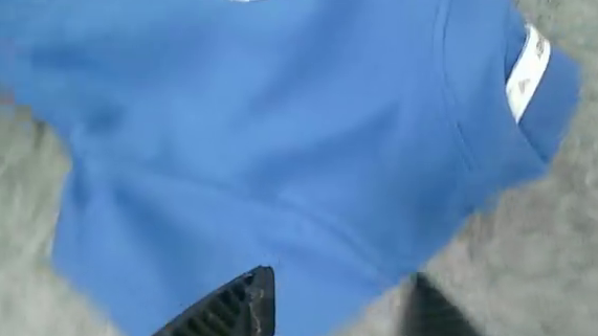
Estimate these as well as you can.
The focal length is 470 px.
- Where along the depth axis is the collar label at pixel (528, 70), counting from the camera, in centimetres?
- 20.6 centimetres
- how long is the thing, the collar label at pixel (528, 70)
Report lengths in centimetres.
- 3.6 centimetres
